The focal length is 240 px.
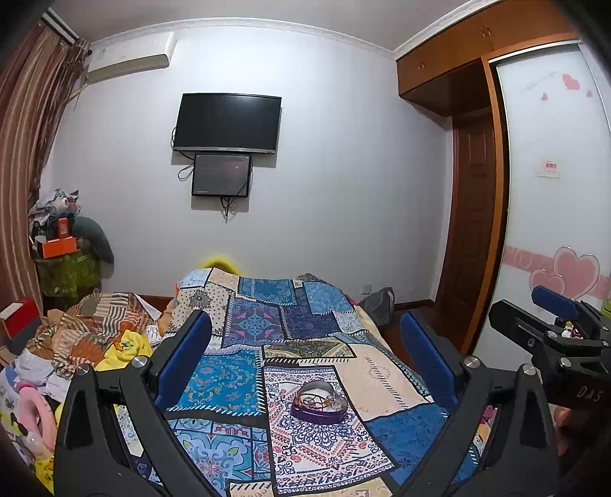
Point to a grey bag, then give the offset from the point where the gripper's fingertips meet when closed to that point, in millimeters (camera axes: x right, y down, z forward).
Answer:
[376,306], offset (539, 426, 1572)

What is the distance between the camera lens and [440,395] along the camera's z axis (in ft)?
0.225

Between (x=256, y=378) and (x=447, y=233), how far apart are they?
2251mm

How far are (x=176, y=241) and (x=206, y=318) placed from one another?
65.23 inches

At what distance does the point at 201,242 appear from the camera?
156.2cm

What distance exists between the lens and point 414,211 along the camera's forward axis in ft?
6.492

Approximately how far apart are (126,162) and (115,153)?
15.2 cm

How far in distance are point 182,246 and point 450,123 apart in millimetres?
2728

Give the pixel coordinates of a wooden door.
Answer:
[474,229]

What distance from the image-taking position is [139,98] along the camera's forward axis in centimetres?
119.6

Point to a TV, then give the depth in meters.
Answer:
(227, 122), 1.379 meters

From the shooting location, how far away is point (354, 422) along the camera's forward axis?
12.99 inches

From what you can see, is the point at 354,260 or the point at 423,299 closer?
the point at 354,260

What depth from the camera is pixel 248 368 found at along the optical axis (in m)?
0.491

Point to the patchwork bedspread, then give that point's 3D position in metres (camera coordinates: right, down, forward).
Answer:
[244, 379], at (-0.136, 0.294, 0.449)

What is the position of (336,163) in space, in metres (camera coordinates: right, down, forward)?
(0.228, -0.633, 1.706)

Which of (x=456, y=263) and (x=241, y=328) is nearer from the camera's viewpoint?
(x=241, y=328)

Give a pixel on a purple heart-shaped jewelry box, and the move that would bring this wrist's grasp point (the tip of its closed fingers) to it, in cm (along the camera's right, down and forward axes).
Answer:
[319,401], offset (2.4, 25.0, 23.1)

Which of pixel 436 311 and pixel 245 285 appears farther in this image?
pixel 436 311

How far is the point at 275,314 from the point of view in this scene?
2.754 feet

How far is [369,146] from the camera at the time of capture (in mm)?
1748

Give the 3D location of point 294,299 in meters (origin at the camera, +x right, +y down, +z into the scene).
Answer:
(-0.050, 0.229, 0.992)
